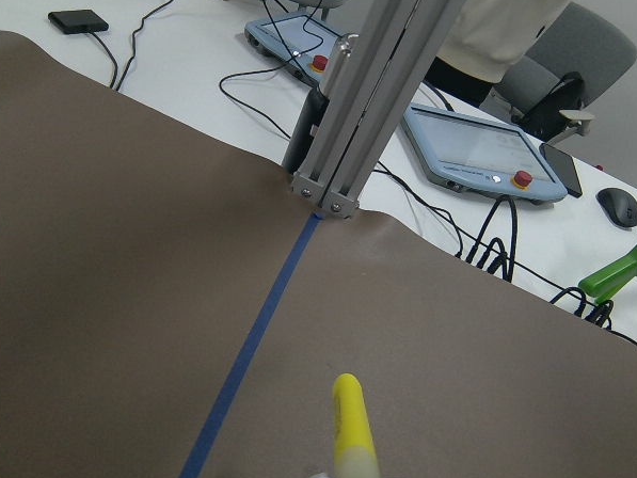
**I want to know how far the white side desk at (164, 51) is from the camera. [centimetres] Return JSON.**
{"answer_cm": 82.1}

**What depth would a depth sensor at the camera report for the black mouse at (620, 205) (centimetres)? Return JSON.**
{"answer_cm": 98.4}

**Find the depth of the black phone at (561, 169). [centimetres] Return JSON.**
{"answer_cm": 103.3}

**The aluminium post at (357, 94) to the white side desk at (164, 51), how far (centimetres)? Return JSON.**
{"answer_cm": 52.5}

**Is the aluminium post at (357, 94) less than 31 cm from the camera? Return JSON.**
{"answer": false}

**Please give distance of the black mouse at (620, 205) from the black phone at (561, 169). [centimetres] Return JSON.**
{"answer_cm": 13.3}

**The grey chair at (582, 62) and pixel (544, 399): distance (centimetres)? Return JSON.**
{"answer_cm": 190.0}

